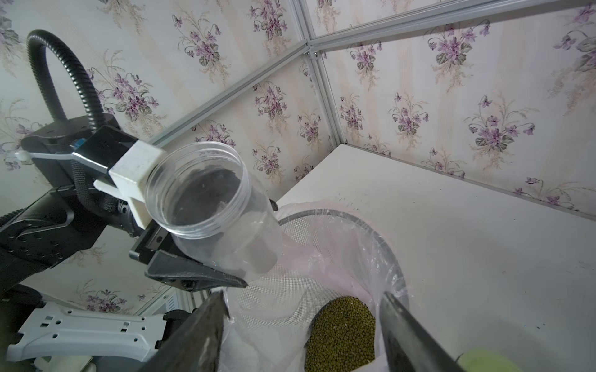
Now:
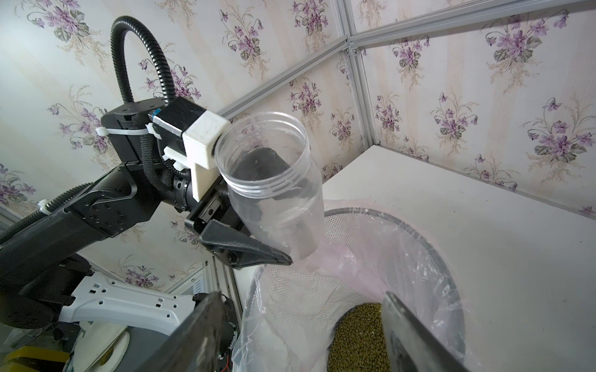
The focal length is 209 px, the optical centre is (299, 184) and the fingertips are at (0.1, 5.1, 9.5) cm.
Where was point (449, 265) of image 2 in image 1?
[397, 256]
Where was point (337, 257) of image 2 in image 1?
[306, 257]
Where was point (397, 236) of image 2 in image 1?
[355, 233]
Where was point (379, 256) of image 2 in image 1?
[343, 252]
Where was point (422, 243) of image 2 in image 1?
[376, 238]
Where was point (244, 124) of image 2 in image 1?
[183, 153]
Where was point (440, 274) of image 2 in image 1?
[390, 265]
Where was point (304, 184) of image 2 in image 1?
[252, 207]
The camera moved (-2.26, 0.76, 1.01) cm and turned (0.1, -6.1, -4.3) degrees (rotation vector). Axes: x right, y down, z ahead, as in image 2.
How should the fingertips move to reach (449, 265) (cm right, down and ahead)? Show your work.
Match in image 1: (397, 256)
Lens distortion: small
Without the rotation = (397, 256) rotated by (-0.1, 6.1, 4.3) degrees = (420, 269)
Parallax in x = 420 - 449 = -29 px
Pixels from centre = 420 - 299 = 121 px
Depth = (focal length * move right - pixels from centre * move ahead) / parallax = (209 * (-2.26) - 121 * 1.01) / (-29) = (-472.34 - 122.21) / (-29) = -594.55 / (-29) = 20.5 cm
Right of the camera ≈ 14.7 cm
Down from the camera ≈ 7.4 cm
Offset = (right, down, depth) - fingertips = (14.7, 7.4, 20.5) - (0.1, 5.1, 9.5) = (14.6, 2.3, 11.0) cm
Would closing now pinch that exact spot? no
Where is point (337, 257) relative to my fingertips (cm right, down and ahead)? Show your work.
Match in image 1: (306, 257)
Lens distortion: small
Without the rotation = (306, 257) rotated by (-0.1, 6.1, 4.3) degrees = (323, 259)
Parallax in x = 323 - 337 = -14 px
Pixels from centre = 323 - 299 = 24 px
Depth = (focal length * move right - pixels from centre * move ahead) / parallax = (209 * (-2.26) - 24 * 1.01) / (-14) = (-472.34 - 24.24) / (-14) = -496.58 / (-14) = 35.5 cm
Right of the camera ≈ 6.4 cm
Down from the camera ≈ 11.5 cm
Offset = (right, down, depth) - fingertips = (6.4, 11.5, 35.5) - (0.1, 5.1, 9.5) = (6.3, 6.4, 26.0) cm
Would closing now pinch that exact spot? no
